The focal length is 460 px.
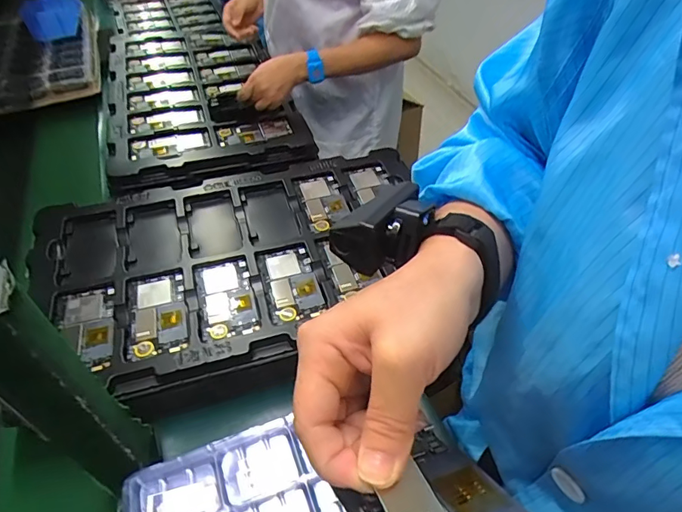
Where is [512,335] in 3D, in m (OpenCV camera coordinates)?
(0.096, 0.045, 0.257)

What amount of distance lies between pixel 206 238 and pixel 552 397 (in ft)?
1.849

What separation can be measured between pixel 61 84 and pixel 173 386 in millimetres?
839

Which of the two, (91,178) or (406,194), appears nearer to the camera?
(406,194)

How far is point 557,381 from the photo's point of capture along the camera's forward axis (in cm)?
21.9

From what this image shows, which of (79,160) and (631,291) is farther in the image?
(79,160)

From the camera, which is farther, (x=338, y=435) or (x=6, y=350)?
(x=6, y=350)

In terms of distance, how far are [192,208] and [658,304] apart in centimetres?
64.5

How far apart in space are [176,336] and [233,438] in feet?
0.632

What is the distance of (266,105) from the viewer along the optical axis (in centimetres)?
83.3

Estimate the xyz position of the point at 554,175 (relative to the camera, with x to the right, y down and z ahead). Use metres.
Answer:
(0.107, -0.040, 0.230)

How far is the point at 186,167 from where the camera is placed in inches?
28.74

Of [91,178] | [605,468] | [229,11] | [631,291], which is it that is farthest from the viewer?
[91,178]

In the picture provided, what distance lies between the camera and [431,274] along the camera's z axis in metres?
0.215

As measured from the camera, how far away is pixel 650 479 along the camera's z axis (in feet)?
0.617

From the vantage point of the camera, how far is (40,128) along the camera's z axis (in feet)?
3.132

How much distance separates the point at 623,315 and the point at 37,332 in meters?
0.343

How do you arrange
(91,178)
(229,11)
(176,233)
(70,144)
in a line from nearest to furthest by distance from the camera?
(176,233)
(229,11)
(70,144)
(91,178)

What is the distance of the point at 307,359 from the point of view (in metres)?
0.201

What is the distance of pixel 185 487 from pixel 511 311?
290 mm

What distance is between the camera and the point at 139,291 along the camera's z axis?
58.4 centimetres

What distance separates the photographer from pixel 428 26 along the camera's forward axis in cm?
81.1

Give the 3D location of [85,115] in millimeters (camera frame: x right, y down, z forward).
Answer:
(-564, -310, 1013)
